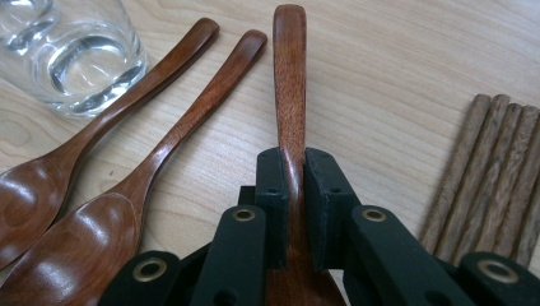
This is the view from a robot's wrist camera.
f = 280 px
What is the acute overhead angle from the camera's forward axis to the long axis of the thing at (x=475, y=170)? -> 36°
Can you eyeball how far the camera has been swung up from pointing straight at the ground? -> 24°
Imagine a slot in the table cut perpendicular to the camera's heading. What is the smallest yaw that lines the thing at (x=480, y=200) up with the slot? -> 57°
